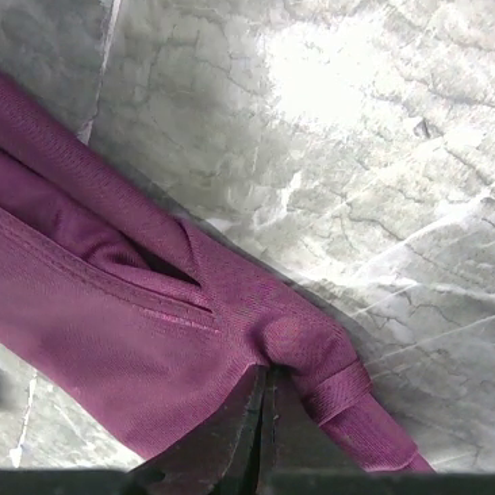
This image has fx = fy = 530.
Distance, please: fingertips to the cloth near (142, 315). (Unit: mm)
Answer: 39 millimeters
